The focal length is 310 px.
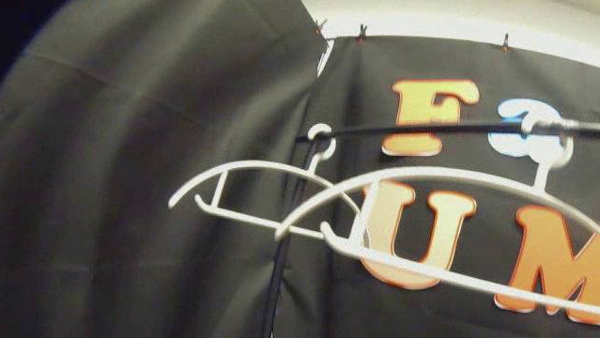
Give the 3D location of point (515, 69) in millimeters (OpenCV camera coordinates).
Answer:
(637, -420, 752)

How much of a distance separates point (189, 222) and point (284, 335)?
0.538 m

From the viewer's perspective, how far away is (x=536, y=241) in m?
0.538

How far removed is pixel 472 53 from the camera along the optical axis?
846 mm

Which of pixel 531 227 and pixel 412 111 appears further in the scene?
pixel 412 111

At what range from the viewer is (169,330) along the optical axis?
58.8 centimetres

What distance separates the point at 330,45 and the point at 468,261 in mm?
1045

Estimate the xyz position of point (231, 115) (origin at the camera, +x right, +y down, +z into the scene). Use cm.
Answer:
(-18.8, -16.1, 77.5)

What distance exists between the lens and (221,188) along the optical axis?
38.8cm

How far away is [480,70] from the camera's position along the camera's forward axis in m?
0.803

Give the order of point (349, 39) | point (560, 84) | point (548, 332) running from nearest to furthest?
point (548, 332) → point (560, 84) → point (349, 39)

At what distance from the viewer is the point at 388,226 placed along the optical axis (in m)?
0.771

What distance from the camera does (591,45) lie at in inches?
34.45

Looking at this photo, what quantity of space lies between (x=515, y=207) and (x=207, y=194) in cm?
78.1

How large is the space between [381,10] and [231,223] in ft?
4.093

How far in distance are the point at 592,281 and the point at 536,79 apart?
722 millimetres

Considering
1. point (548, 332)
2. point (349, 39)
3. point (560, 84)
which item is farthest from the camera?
point (349, 39)

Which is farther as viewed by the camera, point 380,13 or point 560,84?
point 380,13

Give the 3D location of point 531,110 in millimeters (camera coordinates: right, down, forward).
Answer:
(628, -234, 664)

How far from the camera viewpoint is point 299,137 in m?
0.520

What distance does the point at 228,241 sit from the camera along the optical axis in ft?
2.596

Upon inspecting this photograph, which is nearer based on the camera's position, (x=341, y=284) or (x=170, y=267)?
(x=170, y=267)

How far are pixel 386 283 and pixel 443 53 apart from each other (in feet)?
2.890
